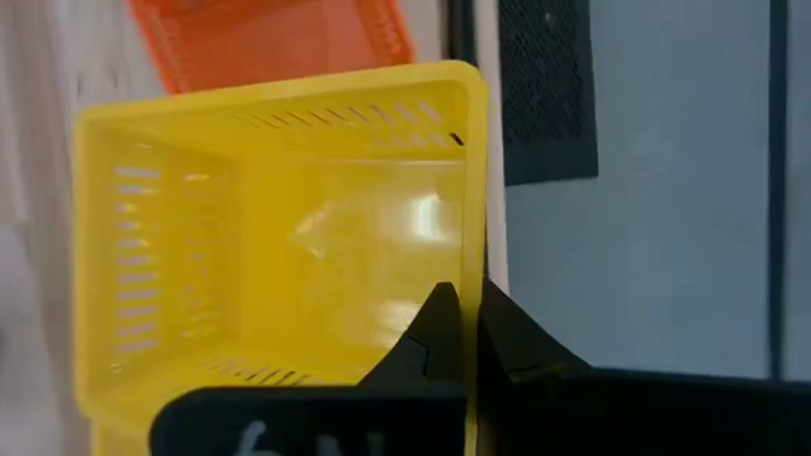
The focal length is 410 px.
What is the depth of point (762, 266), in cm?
146.0
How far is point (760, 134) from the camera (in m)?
1.41
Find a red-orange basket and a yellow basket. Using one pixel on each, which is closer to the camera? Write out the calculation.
Red-orange basket: at (223, 43), depth ≈ 30.2 cm
Yellow basket: at (280, 196), depth ≈ 18.8 cm
Depths: 18.8 < 30.2
Closer: yellow basket
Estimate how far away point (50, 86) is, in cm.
32.3
